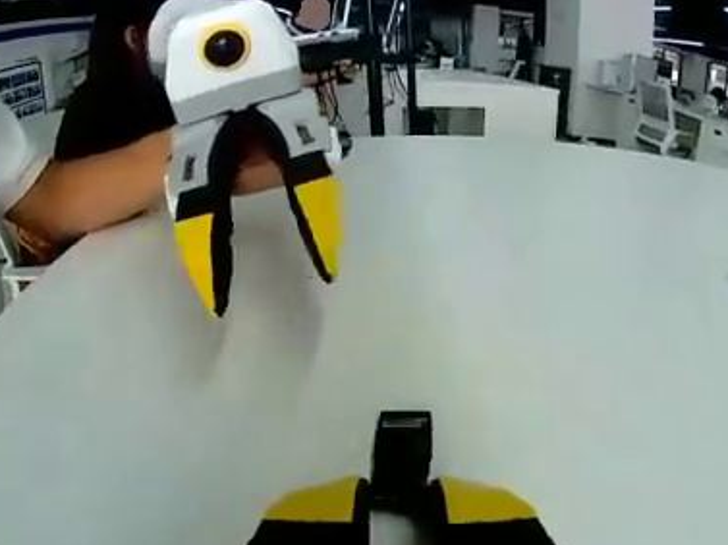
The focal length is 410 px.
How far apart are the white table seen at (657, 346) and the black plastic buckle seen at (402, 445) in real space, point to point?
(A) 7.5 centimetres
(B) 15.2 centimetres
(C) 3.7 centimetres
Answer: B
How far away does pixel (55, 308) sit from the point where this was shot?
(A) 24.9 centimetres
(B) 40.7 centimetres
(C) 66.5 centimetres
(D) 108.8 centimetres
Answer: A
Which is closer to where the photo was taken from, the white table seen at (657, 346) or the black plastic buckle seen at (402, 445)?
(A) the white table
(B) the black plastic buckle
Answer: B
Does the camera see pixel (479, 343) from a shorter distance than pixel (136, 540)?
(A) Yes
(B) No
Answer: B
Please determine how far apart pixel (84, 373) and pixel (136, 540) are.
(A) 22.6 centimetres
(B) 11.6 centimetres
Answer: B
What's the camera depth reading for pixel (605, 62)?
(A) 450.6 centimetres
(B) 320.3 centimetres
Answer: B
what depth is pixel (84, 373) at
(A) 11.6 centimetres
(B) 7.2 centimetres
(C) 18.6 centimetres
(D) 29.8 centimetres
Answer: C
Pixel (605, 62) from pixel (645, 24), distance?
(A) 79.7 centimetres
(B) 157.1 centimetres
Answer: A
